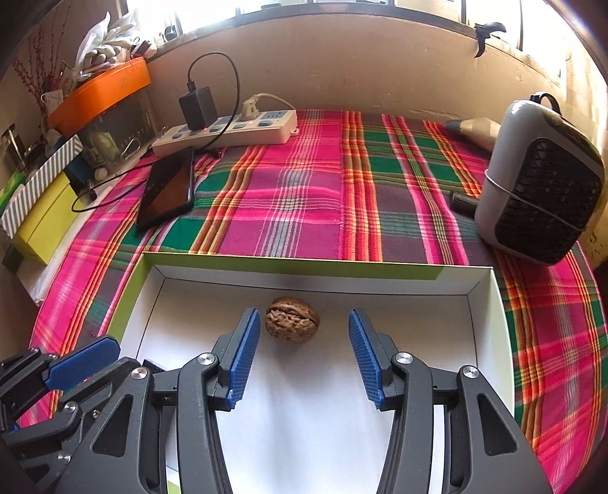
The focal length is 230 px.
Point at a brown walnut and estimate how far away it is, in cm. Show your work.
Location: (292, 320)
Endpoints: (266, 312), (318, 328)
Span in the image = √((318 − 266)² + (328 − 312)²) = 54 px
Actual span ≈ 3.0 cm
Distance = focal length × actual span / span in the image = 230 × 3.0 / 54 = 12.8 cm
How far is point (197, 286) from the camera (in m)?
0.164
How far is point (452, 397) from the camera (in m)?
0.060
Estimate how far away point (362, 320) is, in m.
0.104
